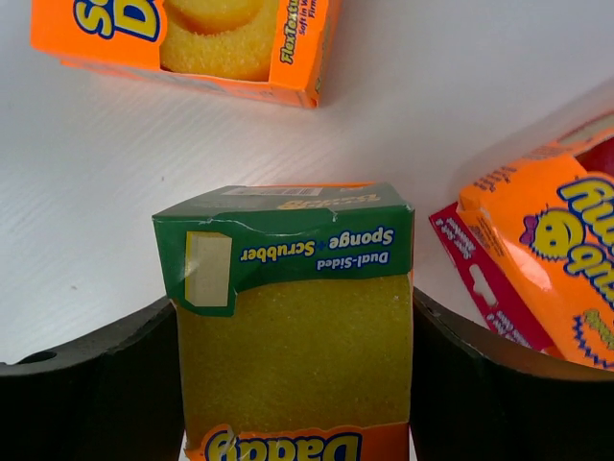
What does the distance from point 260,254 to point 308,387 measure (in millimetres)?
38

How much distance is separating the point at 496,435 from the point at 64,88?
25.9 cm

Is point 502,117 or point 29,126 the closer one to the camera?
point 502,117

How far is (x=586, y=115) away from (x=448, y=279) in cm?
11.0

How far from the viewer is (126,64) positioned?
0.17 m

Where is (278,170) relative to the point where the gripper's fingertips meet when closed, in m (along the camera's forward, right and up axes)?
(0.063, -0.012, 0.056)

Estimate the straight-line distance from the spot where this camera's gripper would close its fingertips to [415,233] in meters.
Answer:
0.09

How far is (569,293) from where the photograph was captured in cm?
16.7

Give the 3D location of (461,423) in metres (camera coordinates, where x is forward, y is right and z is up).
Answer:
(0.081, 0.034, -0.041)

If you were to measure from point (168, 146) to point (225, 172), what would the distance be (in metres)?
0.04

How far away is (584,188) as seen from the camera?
160mm

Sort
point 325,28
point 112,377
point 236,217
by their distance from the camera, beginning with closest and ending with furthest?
point 112,377
point 236,217
point 325,28

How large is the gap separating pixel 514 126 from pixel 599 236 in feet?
0.23

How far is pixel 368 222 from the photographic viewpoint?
0.306ft

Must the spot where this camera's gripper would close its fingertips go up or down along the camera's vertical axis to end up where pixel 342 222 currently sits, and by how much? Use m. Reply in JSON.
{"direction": "up", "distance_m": 0.023}

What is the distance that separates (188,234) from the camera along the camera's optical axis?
0.10 m

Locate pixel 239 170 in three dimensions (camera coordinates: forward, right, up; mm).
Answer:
(214, -38, 36)

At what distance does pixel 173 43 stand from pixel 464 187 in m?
0.16

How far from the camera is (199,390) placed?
101mm

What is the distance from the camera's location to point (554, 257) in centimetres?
16.6

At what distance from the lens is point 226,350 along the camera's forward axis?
100mm

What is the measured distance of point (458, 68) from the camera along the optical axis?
0.636ft

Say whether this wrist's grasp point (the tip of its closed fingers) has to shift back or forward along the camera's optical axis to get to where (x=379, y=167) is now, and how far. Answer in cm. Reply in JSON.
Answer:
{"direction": "forward", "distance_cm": 5.7}

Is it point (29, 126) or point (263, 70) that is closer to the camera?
point (263, 70)

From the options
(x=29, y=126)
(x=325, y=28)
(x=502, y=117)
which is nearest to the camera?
(x=325, y=28)

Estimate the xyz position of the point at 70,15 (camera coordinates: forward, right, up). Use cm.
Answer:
(16.7, -10.6, 9.8)

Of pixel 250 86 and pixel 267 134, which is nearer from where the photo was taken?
pixel 250 86
